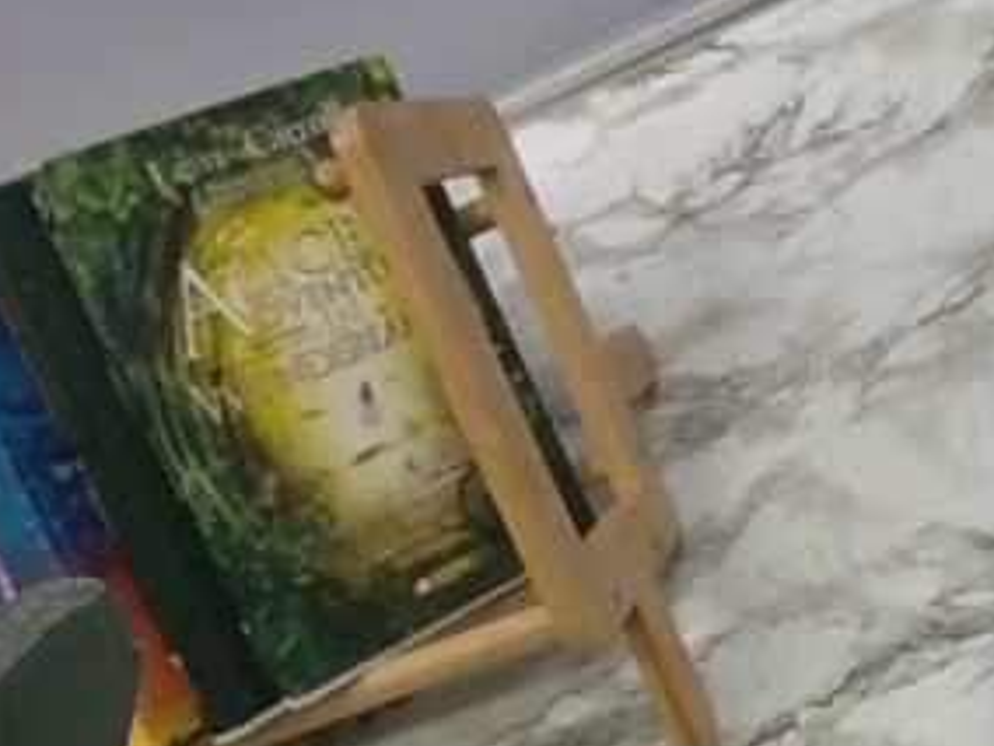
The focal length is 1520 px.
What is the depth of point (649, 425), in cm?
70.2
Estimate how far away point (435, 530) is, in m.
0.600
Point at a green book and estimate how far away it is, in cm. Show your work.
Pixel: (232, 278)
Endpoints: (204, 109), (384, 650)
Size in the image = √((384 − 204)² + (650 − 109)²) = 570 px
Real size ≈ 21.7 cm
Depth = focal length × real size ÷ size in the image = 1520 × 21.7 ÷ 570 = 57.9 cm
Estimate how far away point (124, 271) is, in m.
0.556
